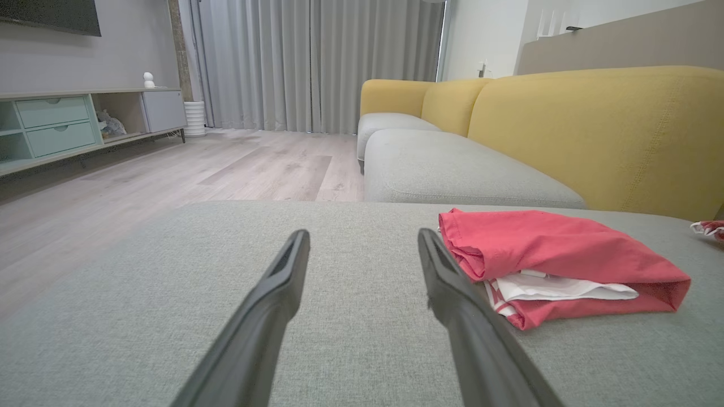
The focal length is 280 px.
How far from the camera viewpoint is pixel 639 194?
0.639 metres

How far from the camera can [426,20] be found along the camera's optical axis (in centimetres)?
308.1

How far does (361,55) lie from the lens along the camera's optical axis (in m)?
3.223

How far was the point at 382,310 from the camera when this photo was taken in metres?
0.237

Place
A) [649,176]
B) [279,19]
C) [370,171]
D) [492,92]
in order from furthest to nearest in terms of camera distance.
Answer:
[279,19] > [492,92] > [370,171] > [649,176]

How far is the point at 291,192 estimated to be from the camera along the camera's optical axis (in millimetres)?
1546

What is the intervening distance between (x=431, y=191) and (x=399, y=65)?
3.139 meters

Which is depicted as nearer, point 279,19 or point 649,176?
point 649,176

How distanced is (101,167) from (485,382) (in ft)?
8.239

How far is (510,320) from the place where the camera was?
0.741 feet

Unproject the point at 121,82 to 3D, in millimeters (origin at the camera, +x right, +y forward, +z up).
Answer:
(-1977, 2182, 1094)

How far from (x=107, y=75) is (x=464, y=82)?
2.662 metres

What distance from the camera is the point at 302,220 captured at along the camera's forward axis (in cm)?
39.3

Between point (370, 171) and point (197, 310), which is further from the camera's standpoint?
point (370, 171)

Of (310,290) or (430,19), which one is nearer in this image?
(310,290)

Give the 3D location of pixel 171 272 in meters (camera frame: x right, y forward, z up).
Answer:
(-0.194, 0.277, -0.059)

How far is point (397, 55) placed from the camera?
322.5 centimetres

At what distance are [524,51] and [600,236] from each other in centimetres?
181.1

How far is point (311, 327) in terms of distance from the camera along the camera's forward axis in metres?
0.216

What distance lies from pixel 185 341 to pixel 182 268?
0.106 meters

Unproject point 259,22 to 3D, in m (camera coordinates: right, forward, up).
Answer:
(-1.166, 3.076, 2.195)

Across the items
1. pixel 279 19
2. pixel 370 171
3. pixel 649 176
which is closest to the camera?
pixel 649 176

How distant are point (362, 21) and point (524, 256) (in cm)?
361.5
